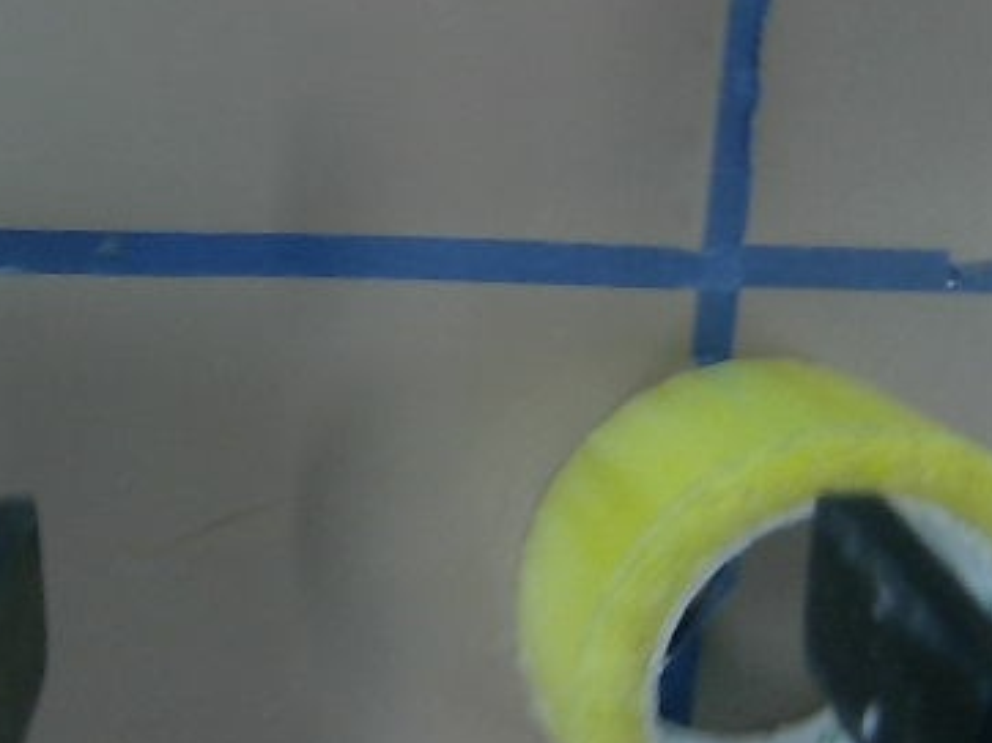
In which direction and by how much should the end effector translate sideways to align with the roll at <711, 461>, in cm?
6.3 centimeters to the right
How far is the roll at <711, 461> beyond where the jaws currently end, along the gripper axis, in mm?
95 millimeters
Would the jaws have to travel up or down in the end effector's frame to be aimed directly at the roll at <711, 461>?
down
